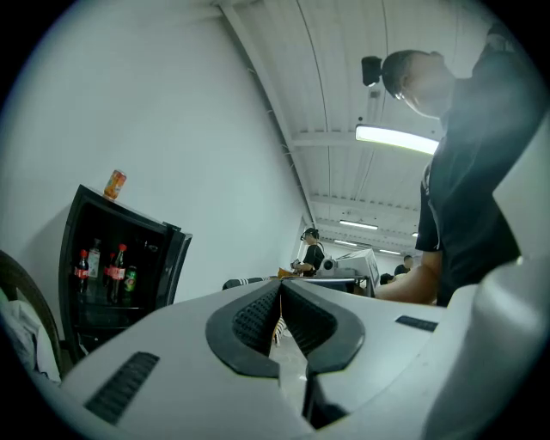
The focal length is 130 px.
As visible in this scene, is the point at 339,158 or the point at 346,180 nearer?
the point at 339,158

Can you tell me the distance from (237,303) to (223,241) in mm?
1231

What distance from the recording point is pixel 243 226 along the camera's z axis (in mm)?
1422

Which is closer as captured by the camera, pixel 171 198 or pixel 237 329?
pixel 237 329

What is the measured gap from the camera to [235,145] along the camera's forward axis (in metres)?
1.103

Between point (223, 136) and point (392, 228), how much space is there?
4945 millimetres

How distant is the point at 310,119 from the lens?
149.2 cm

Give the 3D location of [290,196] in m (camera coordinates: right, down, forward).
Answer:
(0.279, -0.448, 2.526)

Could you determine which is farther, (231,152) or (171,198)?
(231,152)

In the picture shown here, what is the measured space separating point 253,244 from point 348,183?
2244mm

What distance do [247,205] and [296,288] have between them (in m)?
1.392

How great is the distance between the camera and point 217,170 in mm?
992

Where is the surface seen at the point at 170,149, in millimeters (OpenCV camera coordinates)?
(-662, -437, 616)

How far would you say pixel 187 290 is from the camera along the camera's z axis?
850mm

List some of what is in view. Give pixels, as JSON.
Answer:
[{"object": "can", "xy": [114, 184]}]

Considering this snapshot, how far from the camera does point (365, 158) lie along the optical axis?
1739 millimetres

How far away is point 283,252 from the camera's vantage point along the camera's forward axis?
2.607 metres

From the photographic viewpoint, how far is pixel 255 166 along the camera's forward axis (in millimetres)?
1430
